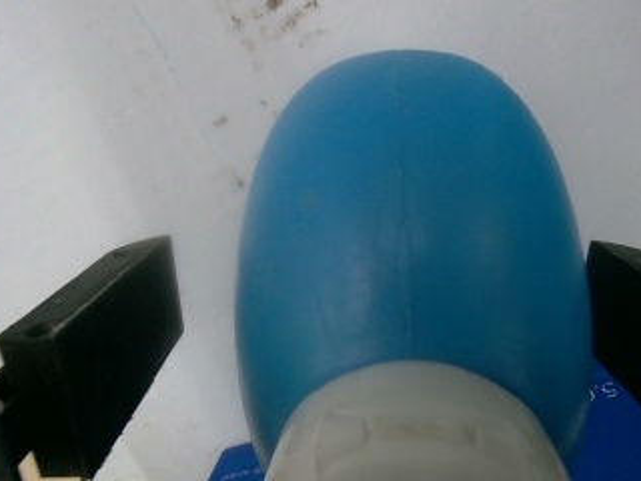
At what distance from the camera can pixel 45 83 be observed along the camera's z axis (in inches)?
8.75

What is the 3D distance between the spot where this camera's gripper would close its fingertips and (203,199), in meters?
0.141

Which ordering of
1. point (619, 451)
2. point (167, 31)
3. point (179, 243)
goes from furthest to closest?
point (179, 243), point (167, 31), point (619, 451)

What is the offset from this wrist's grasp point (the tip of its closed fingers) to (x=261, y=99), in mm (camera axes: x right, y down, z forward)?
(-41, -75, 96)

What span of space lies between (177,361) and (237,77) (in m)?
0.168

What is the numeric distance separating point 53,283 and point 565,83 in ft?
0.958

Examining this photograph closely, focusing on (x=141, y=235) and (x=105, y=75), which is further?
(x=141, y=235)

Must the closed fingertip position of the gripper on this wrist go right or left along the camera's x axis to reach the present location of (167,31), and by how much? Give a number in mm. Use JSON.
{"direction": "left", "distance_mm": 85}

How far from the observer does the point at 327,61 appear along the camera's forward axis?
0.200 metres

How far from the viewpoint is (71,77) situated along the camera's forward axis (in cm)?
21.9

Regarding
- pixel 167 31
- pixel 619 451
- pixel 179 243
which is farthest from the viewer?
pixel 179 243

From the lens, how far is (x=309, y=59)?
201 mm

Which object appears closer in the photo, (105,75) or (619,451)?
(619,451)

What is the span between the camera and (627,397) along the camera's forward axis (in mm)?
191

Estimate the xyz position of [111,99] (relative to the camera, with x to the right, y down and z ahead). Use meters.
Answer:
(-0.105, -0.071, 0.220)

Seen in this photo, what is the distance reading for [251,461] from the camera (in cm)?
25.5

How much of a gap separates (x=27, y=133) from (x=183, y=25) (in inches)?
4.13

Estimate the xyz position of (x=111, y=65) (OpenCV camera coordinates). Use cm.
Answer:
(-10.2, -8.6, 21.4)

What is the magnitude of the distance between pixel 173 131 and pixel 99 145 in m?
0.042

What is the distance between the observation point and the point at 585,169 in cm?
19.7

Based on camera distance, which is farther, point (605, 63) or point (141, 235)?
point (141, 235)

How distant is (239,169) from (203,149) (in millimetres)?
21

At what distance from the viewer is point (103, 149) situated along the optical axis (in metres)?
0.229

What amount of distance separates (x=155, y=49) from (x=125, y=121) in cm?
3.9

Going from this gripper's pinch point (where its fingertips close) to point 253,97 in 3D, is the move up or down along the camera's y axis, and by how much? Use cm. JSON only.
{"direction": "up", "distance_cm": 7.6}

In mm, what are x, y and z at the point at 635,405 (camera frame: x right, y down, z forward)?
(138, 73, 185)

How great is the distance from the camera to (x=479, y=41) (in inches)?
7.40
